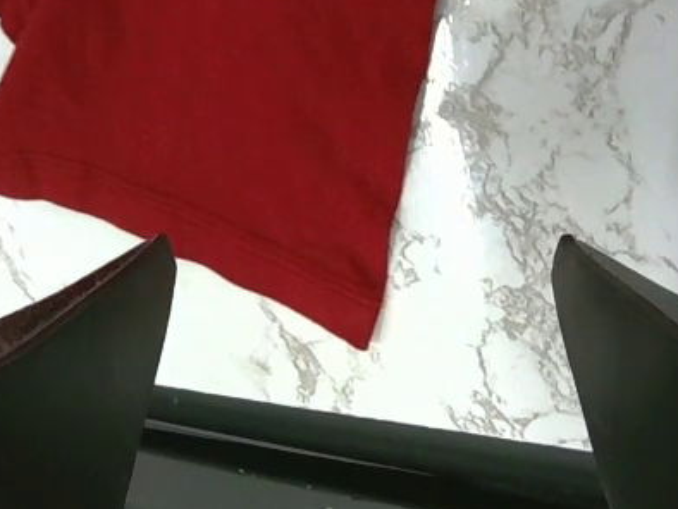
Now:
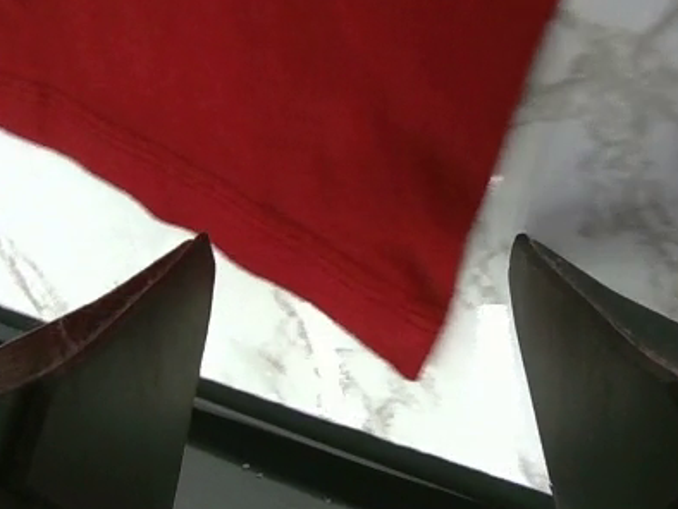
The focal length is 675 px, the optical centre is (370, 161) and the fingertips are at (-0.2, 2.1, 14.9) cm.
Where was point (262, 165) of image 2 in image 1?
[249, 202]
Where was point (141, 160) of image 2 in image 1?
[160, 211]
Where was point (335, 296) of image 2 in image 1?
[304, 294]
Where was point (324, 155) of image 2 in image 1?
[291, 188]
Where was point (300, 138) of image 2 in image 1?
[274, 178]
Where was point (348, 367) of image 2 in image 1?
[317, 356]
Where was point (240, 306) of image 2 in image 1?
[235, 322]
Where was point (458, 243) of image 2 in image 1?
[386, 238]
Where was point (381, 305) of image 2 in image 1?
[336, 293]
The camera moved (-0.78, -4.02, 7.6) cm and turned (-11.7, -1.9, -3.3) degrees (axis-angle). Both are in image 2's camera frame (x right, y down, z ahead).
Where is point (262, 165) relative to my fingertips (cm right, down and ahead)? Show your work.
Same point in image 1: (249, 202)
Lens distortion: small
With the camera's turn undone = (249, 202) rotated by (11.7, 1.9, 3.3) degrees = (273, 57)
Disparity in y = 57 - 165 = -108 px
Pixels from centre = 57 - 161 = -104 px
Depth = (focal length · move down - pixels from centre · move ahead) / disparity = (675 · (-4.02) - (-104) · 7.6) / (-108) = (-2713.5 - (-790.4)) / (-108) = -1923.1 / (-108) = 17.8 cm
Right of the camera = (x - centre x) · depth / focal length = (262 - 370) · 17.8 / 675 = -2.8 cm
Down from the camera = (y - centre y) · depth / focal length = (165 - 161) · 17.8 / 675 = 0.1 cm
From the fingertips = (right, down, depth) - fingertips = (-2.8, 0.1, 17.8) - (-0.2, 2.1, 14.9) = (-2.6, -2.0, 2.9) cm
Between the fingers? no
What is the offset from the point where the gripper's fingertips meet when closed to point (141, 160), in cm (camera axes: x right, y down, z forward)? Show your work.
Same point in image 1: (160, 211)
Lens distortion: small
With the camera's turn undone = (160, 211) rotated by (11.7, 1.9, 3.3) degrees = (184, 61)
Disparity in y = 61 - 160 = -99 px
Pixels from centre = 61 - 161 = -100 px
Depth = (focal length · move down - pixels from centre · move ahead) / disparity = (675 · (-4.02) - (-100) · 7.6) / (-99) = (-2713.5 - (-760)) / (-99) = -1953.5 / (-99) = 19.7 cm
Right of the camera = (x - centre x) · depth / focal length = (141 - 370) · 19.7 / 675 = -6.7 cm
Down from the camera = (y - centre y) · depth / focal length = (160 - 161) · 19.7 / 675 = 0.0 cm
From the fingertips = (right, down, depth) - fingertips = (-6.7, 0.0, 19.7) - (-0.2, 2.1, 14.9) = (-6.5, -2.1, 4.8) cm
Between the fingers? no
